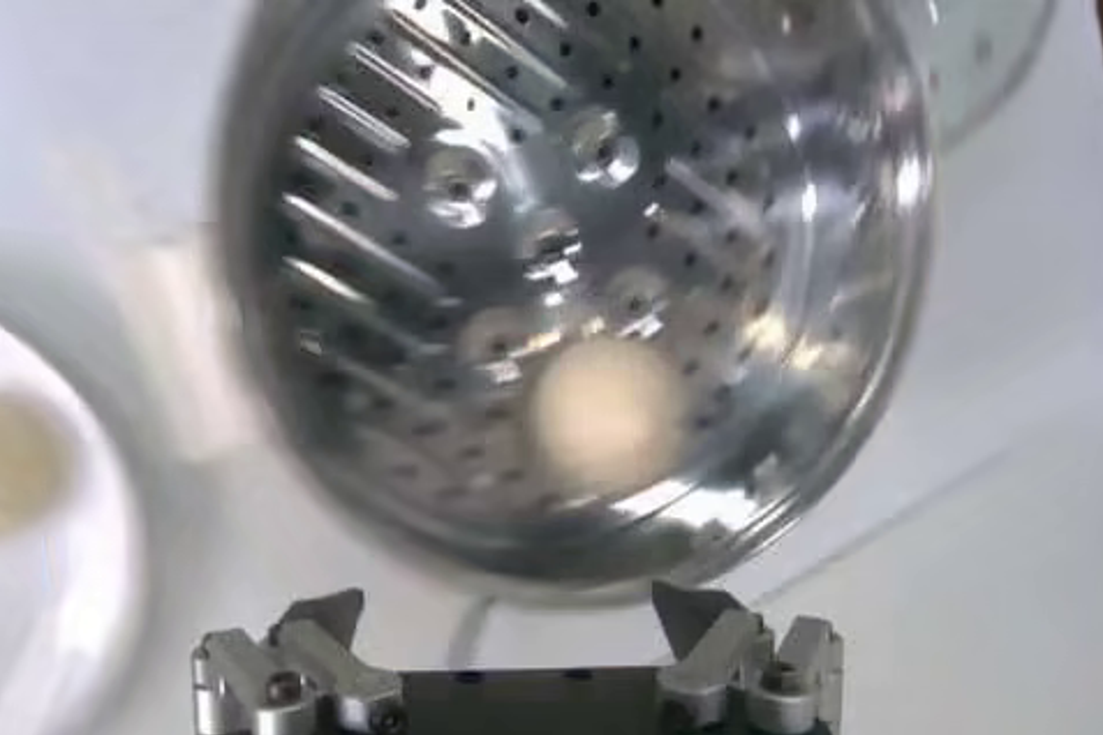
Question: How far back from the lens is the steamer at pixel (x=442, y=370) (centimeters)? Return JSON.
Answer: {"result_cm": 35.8}

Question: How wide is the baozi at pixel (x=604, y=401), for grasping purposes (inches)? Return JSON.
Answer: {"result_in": 2.8}

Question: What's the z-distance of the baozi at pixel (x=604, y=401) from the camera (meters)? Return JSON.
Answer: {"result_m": 0.347}

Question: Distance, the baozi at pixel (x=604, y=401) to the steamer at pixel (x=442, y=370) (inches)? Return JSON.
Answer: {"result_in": 3.0}

